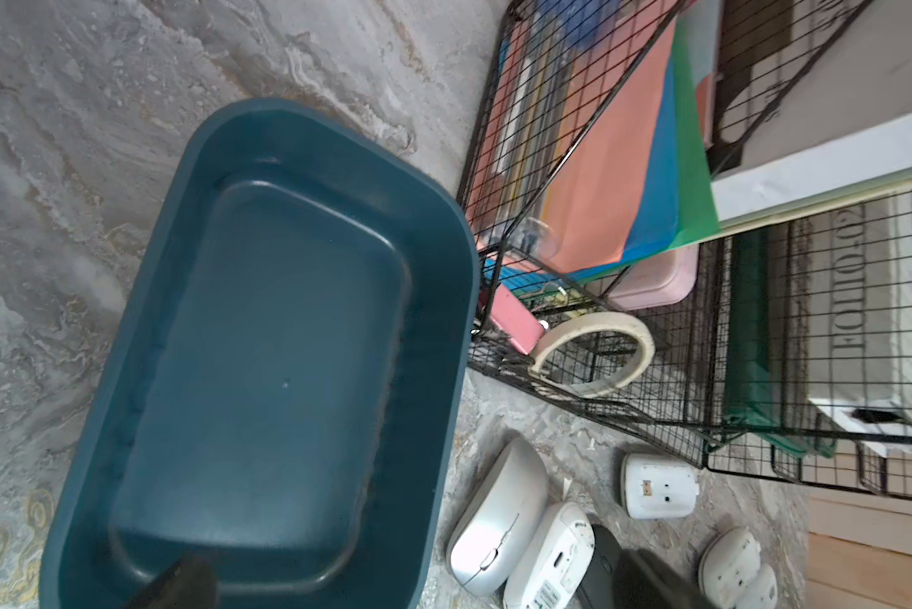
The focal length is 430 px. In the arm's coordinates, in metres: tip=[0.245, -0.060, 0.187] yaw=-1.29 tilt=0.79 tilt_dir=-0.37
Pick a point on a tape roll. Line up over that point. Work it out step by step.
Tape roll: pixel (609, 320)
Where the gripper would land: (254, 457)
Gap right in the picture ≈ 0.214 m
Gap up in the picture ≈ 0.079 m
Picture right, in the arm's axes = (cos(yaw), sin(yaw)) = (cos(-1.29), sin(-1.29)) = (0.277, -0.961)
Picture up, in the arm's axes = (-sin(yaw), cos(yaw)) = (0.961, 0.277)
Move = gap right × picture right + gap up × picture up = 0.214 × (0.277, -0.961) + 0.079 × (0.961, 0.277) = (0.135, -0.184) m
New position = tip + move = (0.245, -0.060) + (0.135, -0.184) = (0.380, -0.244) m
Length of the move = √(0.135² + (-0.184)²) = 0.228 m
Lined up to begin with (within 0.02 m)? 0.228 ≥ 0.02, so no
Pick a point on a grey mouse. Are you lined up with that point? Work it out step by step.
Grey mouse: pixel (498, 521)
Where the gripper would land: (254, 457)
Gap right in the picture ≈ 0.162 m
Gap up in the picture ≈ -0.051 m
Picture right, in the arm's axes = (cos(yaw), sin(yaw)) = (cos(-1.29), sin(-1.29)) = (0.277, -0.961)
Picture up, in the arm's axes = (-sin(yaw), cos(yaw)) = (0.961, 0.277)
Move = gap right × picture right + gap up × picture up = 0.162 × (0.277, -0.961) + (-0.051) × (0.961, 0.277) = (-0.004, -0.170) m
New position = tip + move = (0.245, -0.060) + (-0.004, -0.170) = (0.241, -0.230) m
Length of the move = √((-0.004)² + (-0.170)²) = 0.170 m
Lined up (within 0.02 m)? 0.170 ≥ 0.02, so no
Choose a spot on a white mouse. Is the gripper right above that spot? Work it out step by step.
White mouse: pixel (549, 572)
Where the gripper would land: (254, 457)
Gap right in the picture ≈ 0.203 m
Gap up in the picture ≈ -0.089 m
Picture right, in the arm's axes = (cos(yaw), sin(yaw)) = (cos(-1.29), sin(-1.29)) = (0.277, -0.961)
Picture up, in the arm's axes = (-sin(yaw), cos(yaw)) = (0.961, 0.277)
Move = gap right × picture right + gap up × picture up = 0.203 × (0.277, -0.961) + (-0.089) × (0.961, 0.277) = (-0.029, -0.220) m
New position = tip + move = (0.245, -0.060) + (-0.029, -0.220) = (0.216, -0.280) m
Length of the move = √((-0.029)² + (-0.220)²) = 0.222 m
Lined up (within 0.02 m)? 0.222 ≥ 0.02, so no
